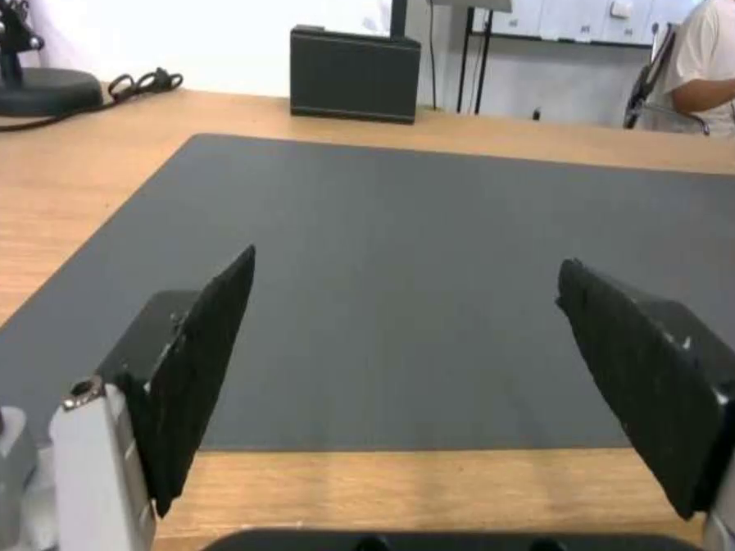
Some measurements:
Depth-wise, how much farther is point (x=442, y=217) than point (x=611, y=307)? No need to be exact. Answer: 278mm.
Depth-wise, how much farther is point (x=363, y=133) than point (x=29, y=183)? No need to be exact. Answer: 232mm.
Depth-wise, how much farther is point (x=403, y=52) than point (x=268, y=315)? No need to be exact. Answer: 370mm.
Guess how far point (x=467, y=106) is from the lens. No need to be exact. Answer: I'd estimate 2875mm.
Find the distance between point (x=363, y=133) and point (x=268, y=315). No need to be exact. Answer: They're about 391mm apart.
Quick check: how far is point (x=29, y=183) from point (x=611, y=307)? No need to be exact. Answer: Straight line: 457mm.
